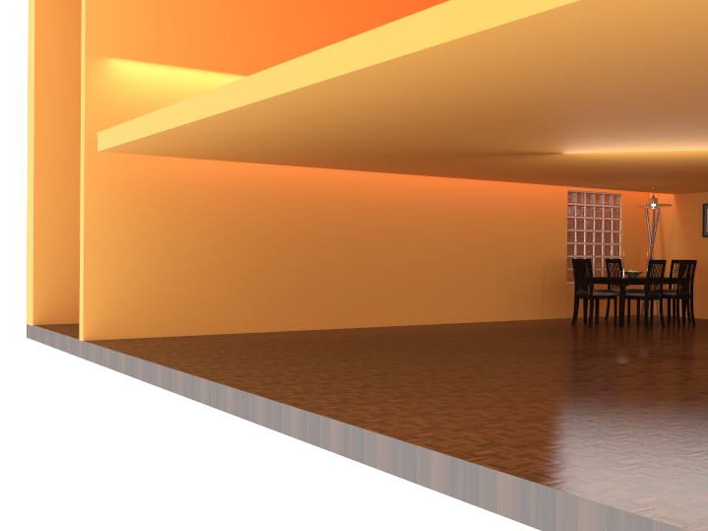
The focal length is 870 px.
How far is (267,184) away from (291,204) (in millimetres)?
350

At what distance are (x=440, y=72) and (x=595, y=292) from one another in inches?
258

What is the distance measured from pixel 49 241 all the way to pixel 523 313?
19.0 feet

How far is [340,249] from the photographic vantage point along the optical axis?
381 inches

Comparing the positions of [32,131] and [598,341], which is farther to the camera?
[32,131]

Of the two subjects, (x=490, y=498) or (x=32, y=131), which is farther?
(x=32, y=131)

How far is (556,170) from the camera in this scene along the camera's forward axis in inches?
354

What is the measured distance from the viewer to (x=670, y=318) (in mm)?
10799

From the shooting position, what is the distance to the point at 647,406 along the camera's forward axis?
479cm

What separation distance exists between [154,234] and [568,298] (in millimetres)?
5743

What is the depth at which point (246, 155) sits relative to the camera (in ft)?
26.1

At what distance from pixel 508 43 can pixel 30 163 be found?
7.75m

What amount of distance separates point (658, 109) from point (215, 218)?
4947 mm

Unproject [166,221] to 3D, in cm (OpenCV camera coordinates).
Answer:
(-183, -43, 863)

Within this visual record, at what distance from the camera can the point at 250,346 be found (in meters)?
7.82

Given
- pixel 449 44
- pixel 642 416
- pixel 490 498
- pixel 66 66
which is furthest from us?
pixel 66 66

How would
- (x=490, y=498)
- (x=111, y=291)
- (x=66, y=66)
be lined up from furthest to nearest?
(x=66, y=66), (x=111, y=291), (x=490, y=498)

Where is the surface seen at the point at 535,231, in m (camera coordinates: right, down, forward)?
(2.35, -0.45, 11.26)

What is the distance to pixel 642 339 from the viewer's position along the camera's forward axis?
868 cm

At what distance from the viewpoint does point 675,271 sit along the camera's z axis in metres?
11.3

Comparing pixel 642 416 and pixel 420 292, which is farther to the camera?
pixel 420 292

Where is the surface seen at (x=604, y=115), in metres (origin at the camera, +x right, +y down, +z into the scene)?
(1.57, -0.94, 5.43)

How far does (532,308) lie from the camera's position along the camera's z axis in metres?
11.2
